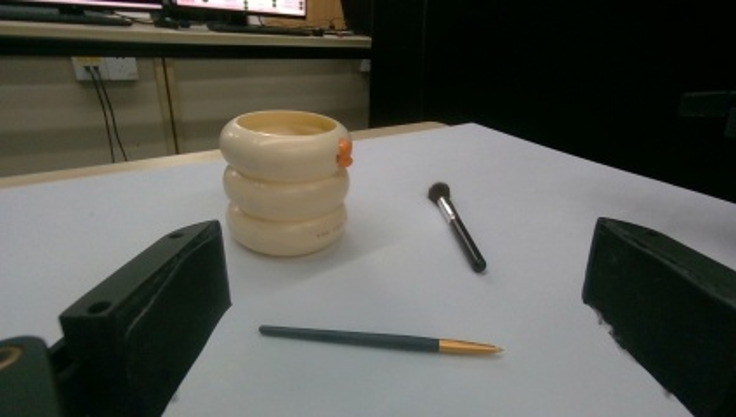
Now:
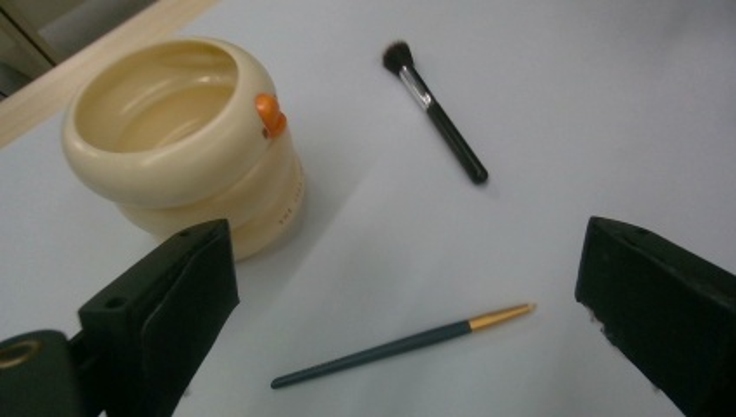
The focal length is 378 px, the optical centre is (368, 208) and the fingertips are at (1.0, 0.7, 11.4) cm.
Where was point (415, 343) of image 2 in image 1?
[387, 341]
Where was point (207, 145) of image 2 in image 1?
[302, 144]
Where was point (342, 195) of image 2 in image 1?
[368, 248]
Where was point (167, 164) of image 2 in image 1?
[272, 147]
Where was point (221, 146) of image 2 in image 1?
[310, 149]
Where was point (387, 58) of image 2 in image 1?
[431, 190]
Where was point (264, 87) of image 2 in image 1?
[347, 138]
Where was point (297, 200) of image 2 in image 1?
[336, 231]
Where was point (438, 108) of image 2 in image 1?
[459, 221]
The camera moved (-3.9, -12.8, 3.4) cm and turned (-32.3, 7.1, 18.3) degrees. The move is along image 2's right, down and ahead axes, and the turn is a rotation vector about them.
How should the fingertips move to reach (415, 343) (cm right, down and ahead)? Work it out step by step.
In image 1: (387, 341)
Lens distortion: small
Corrected for the turn = (387, 341) rotated by (32.3, -7.1, -18.3) degrees = (345, 120)
Parallax in y = 120 - 343 = -223 px
Pixels from centre = 120 - 208 = -88 px
Depth = (focal length × move down - pixels from centre × move ahead) / parallax = (378 × (-12.8) - (-88) × 3.4) / (-223) = (-4838.4 - (-299.2)) / (-223) = -4539.2 / (-223) = 20.4 cm
Right of the camera = (x - centre x) × depth / focal length = (415 - 368) × 20.4 / 378 = 2.5 cm
Down from the camera = (y - centre y) × depth / focal length = (343 - 208) × 20.4 / 378 = 7.3 cm
Offset = (right, down, depth) - fingertips = (2.5, 7.3, 20.4) - (1.0, 0.7, 11.4) = (1.5, 6.6, 9.0) cm
Would closing now pinch that exact spot? no
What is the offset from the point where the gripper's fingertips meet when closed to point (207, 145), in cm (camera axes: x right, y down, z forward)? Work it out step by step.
In image 1: (302, 144)
Lens distortion: small
Corrected for the turn = (302, 144) rotated by (32.3, -7.1, -18.3) degrees = (159, -88)
Parallax in y = -88 - 145 = -233 px
Pixels from centre = -88 - 208 = -296 px
Depth = (focal length × move down - pixels from centre × move ahead) / parallax = (378 × (-12.8) - (-296) × 3.4) / (-233) = (-4838.4 - (-1006.4)) / (-233) = -3832 / (-233) = 16.4 cm
Right of the camera = (x - centre x) × depth / focal length = (207 - 368) × 16.4 / 378 = -7.0 cm
Down from the camera = (y - centre y) × depth / focal length = (145 - 208) × 16.4 / 378 = -2.7 cm
Offset = (right, down, depth) - fingertips = (-7.0, -2.7, 16.4) - (1.0, 0.7, 11.4) = (-8.0, -3.4, 5.0) cm
Would closing now pinch that exact spot? no
